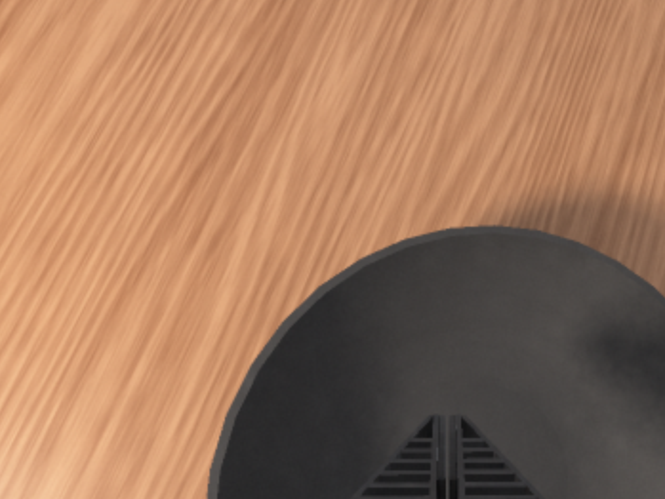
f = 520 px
nearest pick (the point at x=361, y=149, the point at x=90, y=469): the point at x=90, y=469
the bowl at x=530, y=385 depth (from camera): 20.6 centimeters
the point at x=319, y=65 depth (from camera): 25.3 centimeters
which farther the point at x=98, y=27 or the point at x=143, y=418: the point at x=98, y=27
estimated depth of the point at x=10, y=212: 23.6 centimeters
the point at x=660, y=90 distance from viewpoint: 25.0 centimeters
